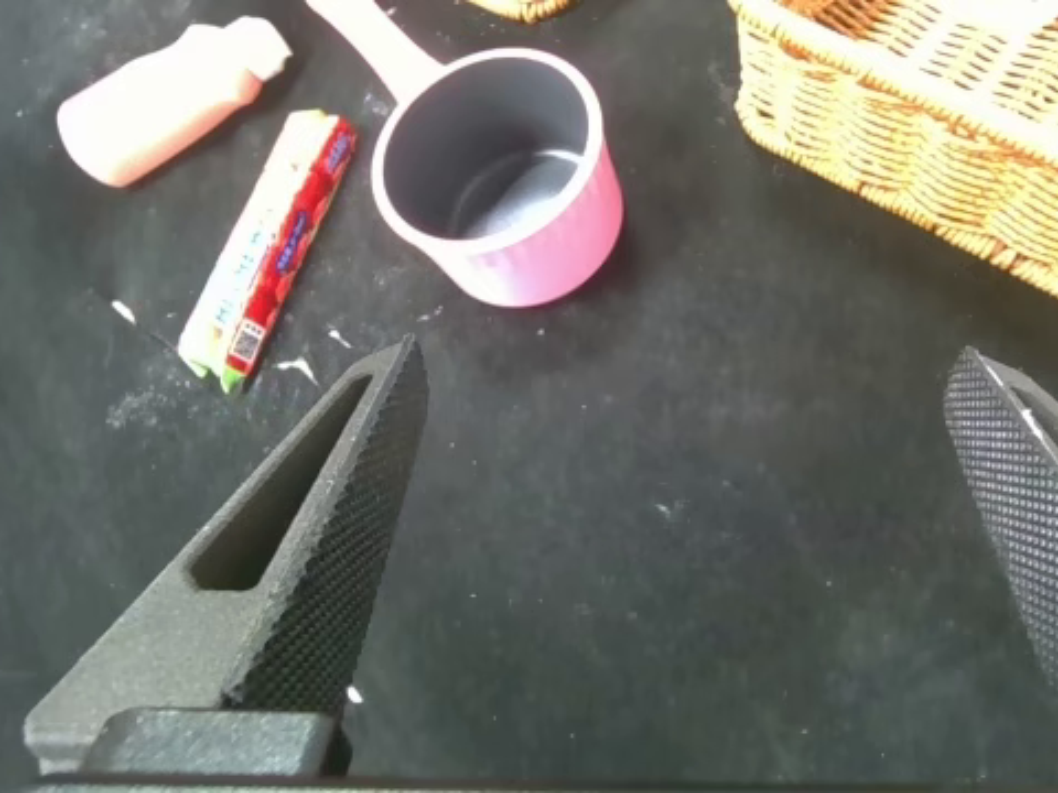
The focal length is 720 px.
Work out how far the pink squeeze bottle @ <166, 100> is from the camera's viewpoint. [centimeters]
The depth is 34.9 centimeters.
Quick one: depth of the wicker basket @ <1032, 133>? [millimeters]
I'd estimate 198 millimeters.
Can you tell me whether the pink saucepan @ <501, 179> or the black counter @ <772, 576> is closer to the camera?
The black counter is closest.
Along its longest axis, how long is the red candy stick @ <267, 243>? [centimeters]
That's around 13.1 centimeters.
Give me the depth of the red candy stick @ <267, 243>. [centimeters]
I'd say 31.3 centimeters.
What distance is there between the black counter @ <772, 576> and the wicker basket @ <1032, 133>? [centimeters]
15.5 centimeters or so.
